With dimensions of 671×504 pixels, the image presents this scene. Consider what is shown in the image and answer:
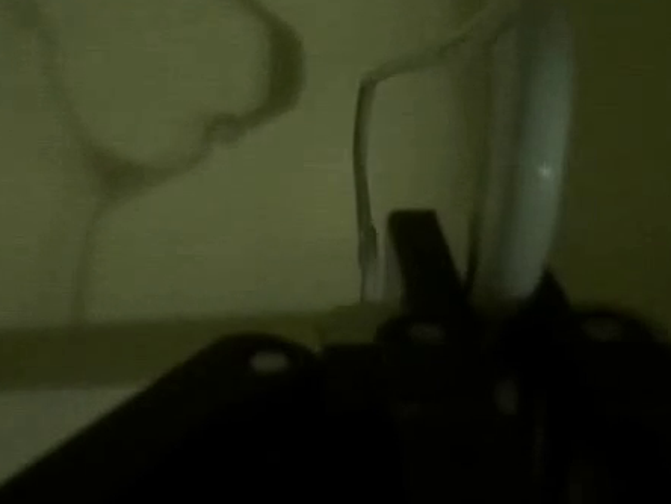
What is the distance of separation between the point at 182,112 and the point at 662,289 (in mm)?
273

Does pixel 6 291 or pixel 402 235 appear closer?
pixel 402 235

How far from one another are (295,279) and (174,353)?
7.8 centimetres

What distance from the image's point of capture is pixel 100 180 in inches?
23.27

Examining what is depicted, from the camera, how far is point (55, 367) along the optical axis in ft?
2.00

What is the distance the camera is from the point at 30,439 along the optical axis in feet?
2.02

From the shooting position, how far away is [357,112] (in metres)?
0.58

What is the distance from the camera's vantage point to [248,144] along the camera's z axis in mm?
590

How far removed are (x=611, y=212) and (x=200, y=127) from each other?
0.732 feet

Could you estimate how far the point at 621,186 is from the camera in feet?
1.96

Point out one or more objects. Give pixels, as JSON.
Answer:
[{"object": "pale coat hanger", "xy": [535, 138]}]

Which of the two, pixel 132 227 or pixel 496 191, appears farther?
pixel 132 227

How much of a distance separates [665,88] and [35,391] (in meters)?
0.38

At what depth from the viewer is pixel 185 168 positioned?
0.59 metres

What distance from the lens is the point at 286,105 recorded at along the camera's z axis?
587 millimetres

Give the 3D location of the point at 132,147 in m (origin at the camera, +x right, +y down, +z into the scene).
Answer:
(-0.110, -0.056, 0.589)

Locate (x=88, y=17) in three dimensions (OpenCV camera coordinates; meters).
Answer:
(-0.132, -0.125, 0.576)
